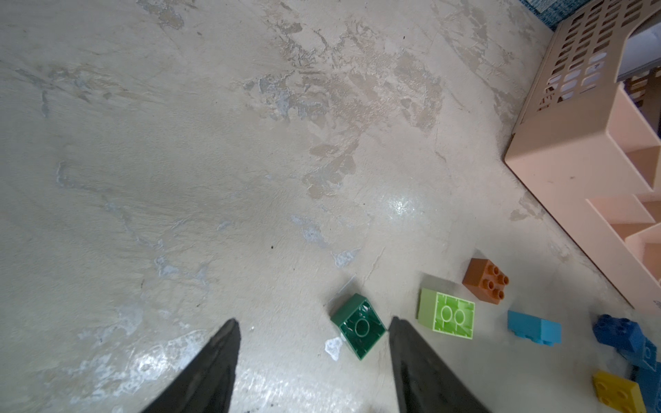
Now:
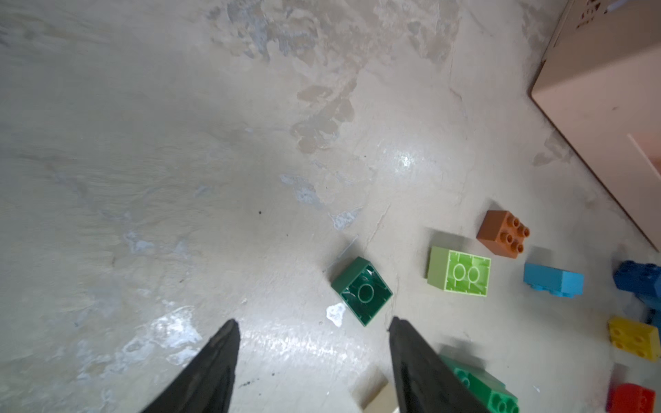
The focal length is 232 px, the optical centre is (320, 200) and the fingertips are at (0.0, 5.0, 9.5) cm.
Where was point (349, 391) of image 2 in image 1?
out of view
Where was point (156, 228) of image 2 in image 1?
[182, 255]
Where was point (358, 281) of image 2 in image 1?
[355, 316]
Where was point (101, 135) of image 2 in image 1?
[148, 174]
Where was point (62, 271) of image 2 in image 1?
[97, 289]
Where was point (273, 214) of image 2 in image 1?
[283, 249]
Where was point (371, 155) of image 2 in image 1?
[369, 203]
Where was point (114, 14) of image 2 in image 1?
[172, 83]
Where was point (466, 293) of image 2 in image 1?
[453, 334]
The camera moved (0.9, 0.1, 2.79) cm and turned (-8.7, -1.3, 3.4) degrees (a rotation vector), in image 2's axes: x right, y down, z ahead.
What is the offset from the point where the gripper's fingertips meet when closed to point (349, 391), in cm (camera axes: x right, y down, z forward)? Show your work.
Same point in image 1: out of view, so can't triangulate
Estimated depth ≈ 17.9 cm
Right of the camera ≈ 2.3 cm
Down from the camera ≈ 13.9 cm
Offset = (right, down, depth) - fingertips = (2.3, 13.9, 17.9) - (0.0, 5.0, 9.5) = (2.3, 8.9, 8.4) cm
Between the fingers? no
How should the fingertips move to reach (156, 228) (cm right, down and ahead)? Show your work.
Same point in image 1: (182, 255)
Lens distortion: small
Without the rotation = (182, 255) rotated by (8.7, 1.3, -3.4) degrees = (195, 226)
Disparity in x = 195 - 156 = 39 px
Pixels from centre = 195 - 320 = -125 px
Depth = (focal length × move right - pixels from centre × move ahead) / disparity = (232 × 0.9 - (-125) × 2.79) / 39 = (208.8 - (-348.75)) / 39 = 557.55 / 39 = 14.3 cm
Right of the camera = (x - centre x) × depth / focal length = (156 - 320) × 14.3 / 232 = -10.1 cm
Down from the camera = (y - centre y) × depth / focal length = (228 - 200) × 14.3 / 232 = 1.7 cm
Offset = (right, down, depth) - fingertips = (-10.1, 1.7, 14.3) - (0.0, 5.0, 9.5) = (-10.1, -3.3, 4.8) cm
Between the fingers? no
